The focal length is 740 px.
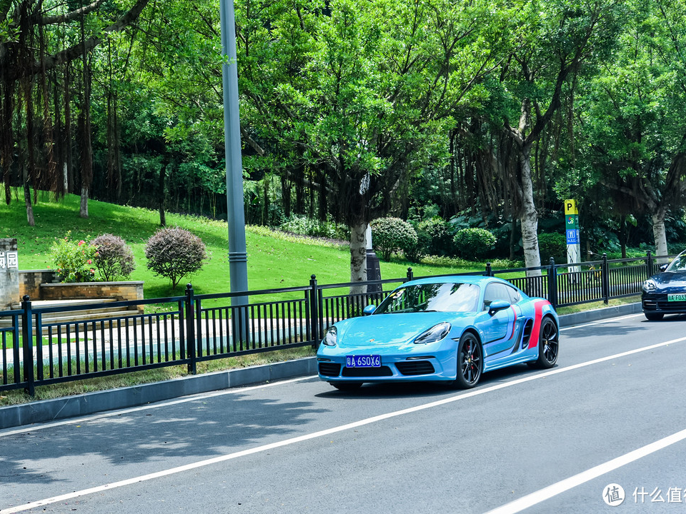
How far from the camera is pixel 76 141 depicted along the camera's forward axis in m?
11.4

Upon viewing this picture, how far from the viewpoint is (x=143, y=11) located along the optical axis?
1325 centimetres

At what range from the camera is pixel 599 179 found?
2882 cm

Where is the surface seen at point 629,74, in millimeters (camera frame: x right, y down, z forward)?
(9920, -6313, 25771)

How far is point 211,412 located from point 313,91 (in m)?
8.18

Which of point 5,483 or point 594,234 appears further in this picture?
point 594,234

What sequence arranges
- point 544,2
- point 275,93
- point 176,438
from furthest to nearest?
point 544,2 → point 275,93 → point 176,438

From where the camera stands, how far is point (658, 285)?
17065 millimetres

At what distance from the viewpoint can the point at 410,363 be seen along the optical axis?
9.05m

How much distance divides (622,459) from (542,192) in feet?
72.5

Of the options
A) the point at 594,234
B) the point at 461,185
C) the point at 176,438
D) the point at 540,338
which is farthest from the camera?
the point at 594,234

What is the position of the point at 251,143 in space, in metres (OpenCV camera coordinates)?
(-2.20, -2.72, 17.83)

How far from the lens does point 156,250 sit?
74.0 ft

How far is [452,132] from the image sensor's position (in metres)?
23.7

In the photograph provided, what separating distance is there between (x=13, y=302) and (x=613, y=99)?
20.6 m

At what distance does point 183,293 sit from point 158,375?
12714mm

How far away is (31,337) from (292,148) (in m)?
9.27

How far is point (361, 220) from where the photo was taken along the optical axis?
57.8 feet

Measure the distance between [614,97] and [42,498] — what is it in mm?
24887

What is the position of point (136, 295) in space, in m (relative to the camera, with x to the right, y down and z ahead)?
(-5.46, 1.01, 19.64)

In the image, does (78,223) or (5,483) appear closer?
(5,483)

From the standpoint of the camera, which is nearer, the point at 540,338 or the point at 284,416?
the point at 284,416

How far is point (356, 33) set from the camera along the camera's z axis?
15.5 meters
